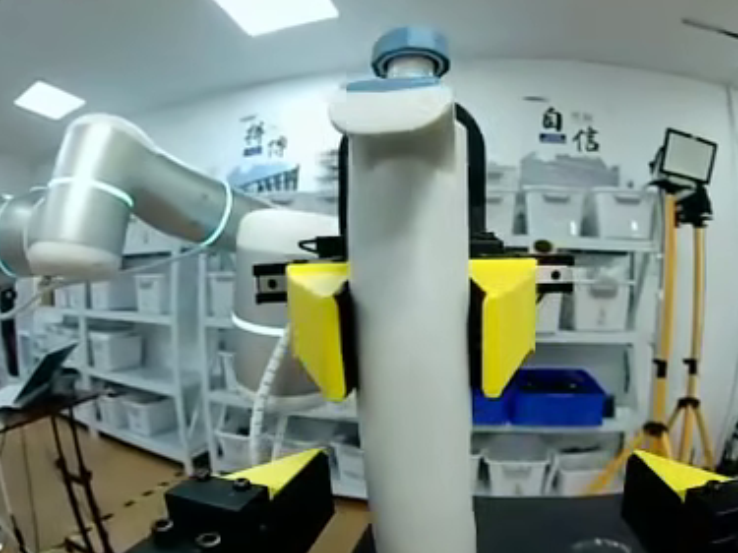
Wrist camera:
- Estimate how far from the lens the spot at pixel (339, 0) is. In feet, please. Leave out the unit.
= 6.3
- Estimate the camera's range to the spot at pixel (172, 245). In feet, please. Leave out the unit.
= 7.7
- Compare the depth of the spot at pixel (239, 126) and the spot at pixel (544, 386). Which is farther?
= spot at pixel (239, 126)
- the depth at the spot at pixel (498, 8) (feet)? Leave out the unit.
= 6.0
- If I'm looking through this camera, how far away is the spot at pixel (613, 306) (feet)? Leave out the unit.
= 5.1
